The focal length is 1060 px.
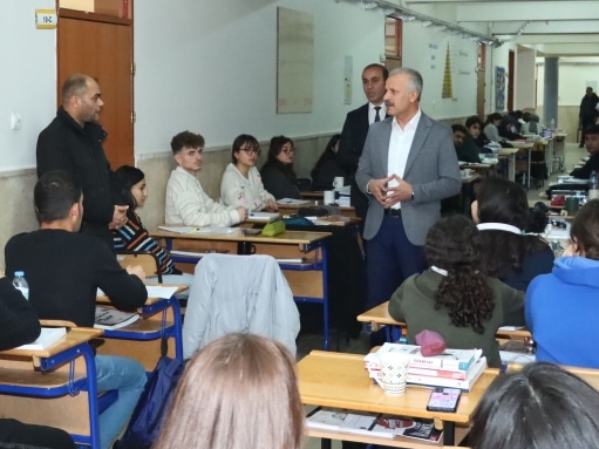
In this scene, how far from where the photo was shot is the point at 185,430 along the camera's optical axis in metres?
1.56

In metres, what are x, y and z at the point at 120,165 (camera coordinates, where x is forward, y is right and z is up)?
(6.92, -1.19, 0.39)

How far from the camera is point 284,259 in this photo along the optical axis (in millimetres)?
6495

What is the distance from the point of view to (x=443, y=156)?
18.2 feet

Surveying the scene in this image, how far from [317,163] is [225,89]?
182cm

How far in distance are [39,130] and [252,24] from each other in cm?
365

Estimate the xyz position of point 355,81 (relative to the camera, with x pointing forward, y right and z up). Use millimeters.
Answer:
(13090, 684, 1758)

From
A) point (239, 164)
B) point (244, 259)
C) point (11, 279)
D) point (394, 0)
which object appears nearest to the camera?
point (11, 279)

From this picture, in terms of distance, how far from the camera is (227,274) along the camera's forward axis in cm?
516

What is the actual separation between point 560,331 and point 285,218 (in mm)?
4157

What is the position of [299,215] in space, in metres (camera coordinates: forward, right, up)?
(7.89, 0.00, 0.07)

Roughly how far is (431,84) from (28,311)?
13.9 m

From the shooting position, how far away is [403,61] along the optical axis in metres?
15.0

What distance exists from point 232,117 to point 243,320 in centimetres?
401

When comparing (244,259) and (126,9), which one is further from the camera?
(126,9)

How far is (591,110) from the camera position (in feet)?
79.1

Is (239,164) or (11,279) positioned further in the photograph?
(239,164)

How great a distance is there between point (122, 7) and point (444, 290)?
158 inches

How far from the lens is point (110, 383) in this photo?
4103 millimetres

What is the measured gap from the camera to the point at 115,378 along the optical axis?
13.5 ft

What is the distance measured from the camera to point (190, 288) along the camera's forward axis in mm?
5269

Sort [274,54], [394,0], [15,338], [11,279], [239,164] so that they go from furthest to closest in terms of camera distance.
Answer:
1. [394,0]
2. [274,54]
3. [239,164]
4. [11,279]
5. [15,338]
